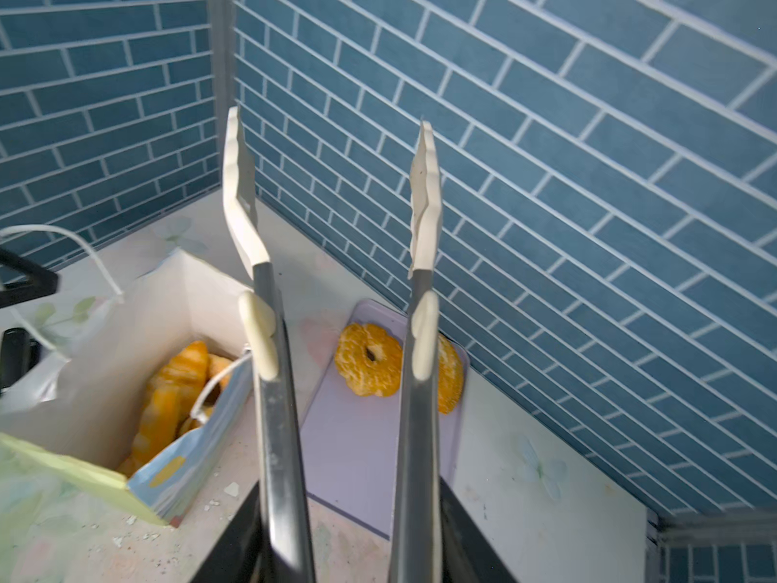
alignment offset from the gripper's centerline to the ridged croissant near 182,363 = left by 21 centimeters; down by 17 centimeters
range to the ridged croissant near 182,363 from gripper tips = 40 centimeters
